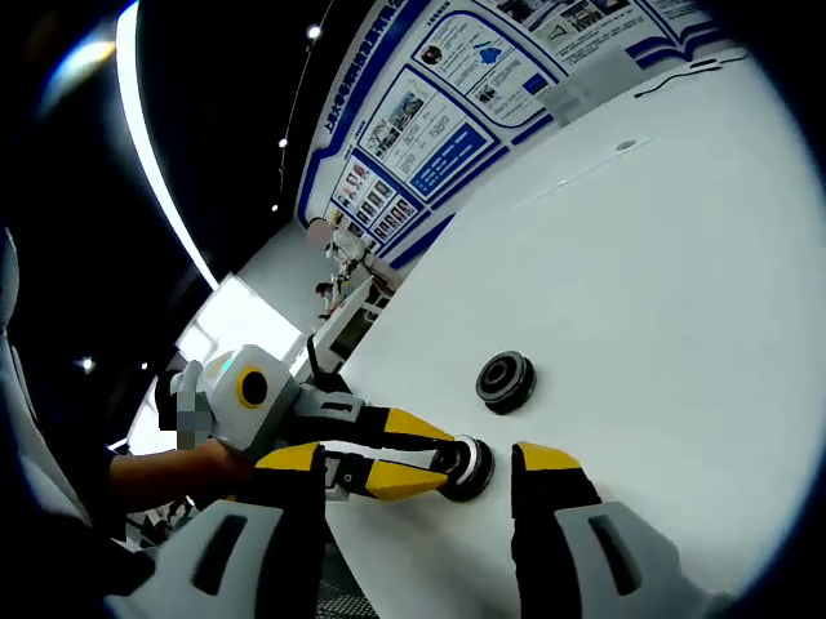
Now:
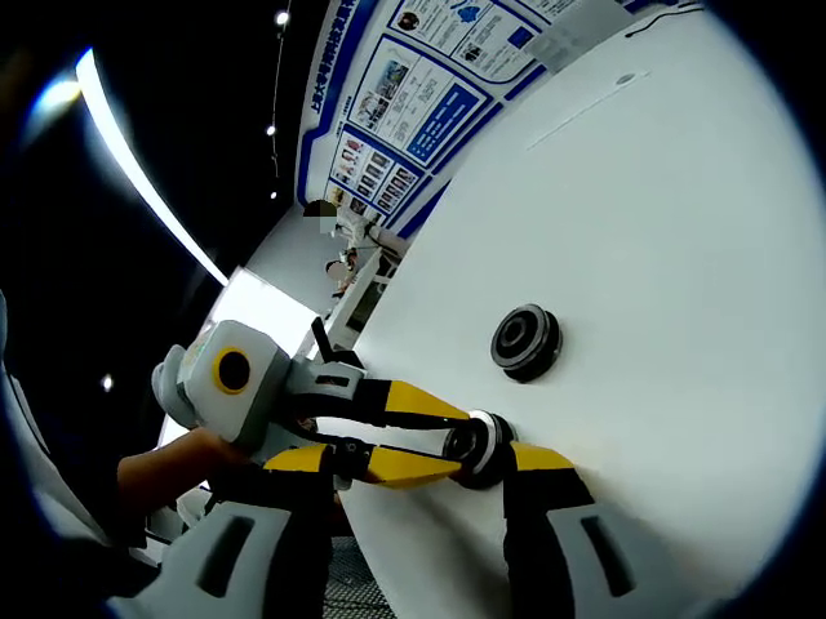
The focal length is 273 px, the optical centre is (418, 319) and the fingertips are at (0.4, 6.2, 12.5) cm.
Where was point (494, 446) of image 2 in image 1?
[474, 464]
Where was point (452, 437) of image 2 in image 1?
[438, 456]
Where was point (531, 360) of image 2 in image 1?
[508, 396]
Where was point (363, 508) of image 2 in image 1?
[350, 523]
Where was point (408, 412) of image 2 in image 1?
[403, 432]
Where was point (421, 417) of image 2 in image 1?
[414, 437]
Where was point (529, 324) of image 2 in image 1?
[510, 367]
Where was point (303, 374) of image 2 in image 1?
[311, 400]
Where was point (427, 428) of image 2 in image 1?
[417, 450]
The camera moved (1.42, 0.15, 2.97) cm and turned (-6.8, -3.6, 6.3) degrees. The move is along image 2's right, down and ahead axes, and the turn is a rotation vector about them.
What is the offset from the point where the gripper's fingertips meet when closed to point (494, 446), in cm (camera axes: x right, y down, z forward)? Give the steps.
Match in image 1: (474, 464)
Lens distortion: too large to triangulate
Estimated depth ≈ 11.5 cm
Right of the camera ≈ 3.6 cm
Down from the camera ≈ 6.0 cm
Offset = (right, down, depth) - fingertips = (3.6, 6.0, 11.5) - (0.4, 6.2, 12.5) = (3.2, -0.2, -1.0) cm
Would closing now pinch that exact spot? maybe
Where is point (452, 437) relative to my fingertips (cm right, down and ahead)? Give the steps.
Match in image 1: (438, 456)
Lens distortion: too large to triangulate
Estimated depth ≈ 14.1 cm
Right of the camera ≈ 1.9 cm
Down from the camera ≈ 6.6 cm
Offset = (right, down, depth) - fingertips = (1.9, 6.6, 14.1) - (0.4, 6.2, 12.5) = (1.5, 0.4, 1.6) cm
Would closing now pinch that exact spot? no
